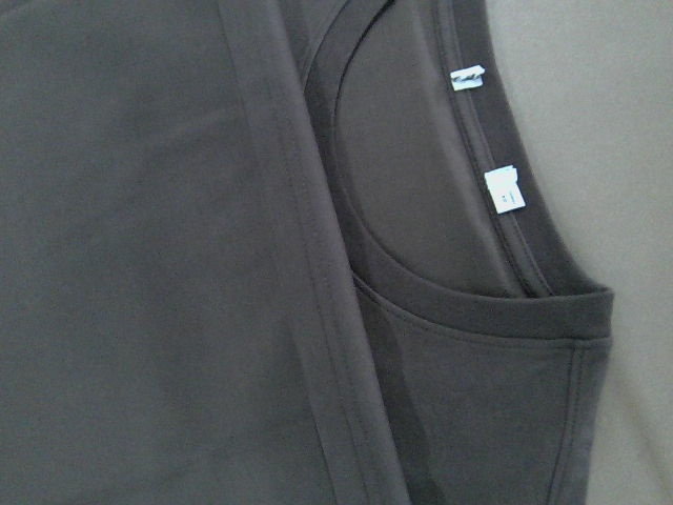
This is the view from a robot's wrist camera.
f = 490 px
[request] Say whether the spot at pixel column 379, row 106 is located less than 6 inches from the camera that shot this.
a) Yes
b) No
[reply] b
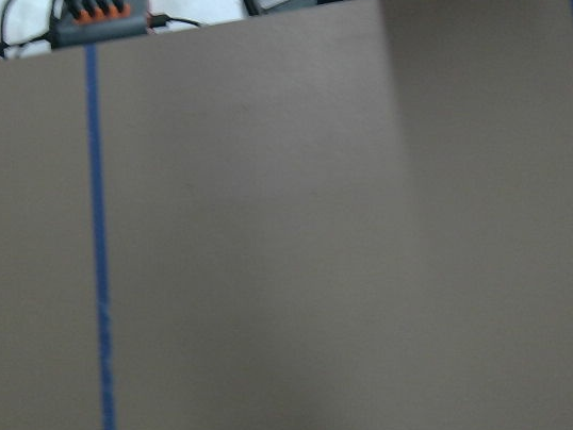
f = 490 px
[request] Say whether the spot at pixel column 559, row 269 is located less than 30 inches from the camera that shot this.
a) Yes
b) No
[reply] a
